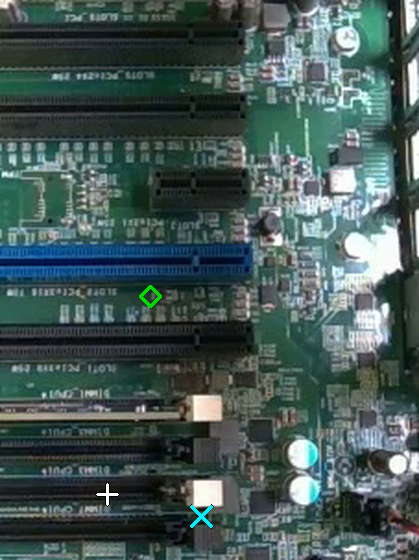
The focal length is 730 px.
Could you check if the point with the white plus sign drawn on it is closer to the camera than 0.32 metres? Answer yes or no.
Yes.
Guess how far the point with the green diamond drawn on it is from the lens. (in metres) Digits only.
0.197
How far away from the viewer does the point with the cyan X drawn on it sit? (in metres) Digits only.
0.186
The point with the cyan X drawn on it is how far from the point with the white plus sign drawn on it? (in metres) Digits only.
0.025
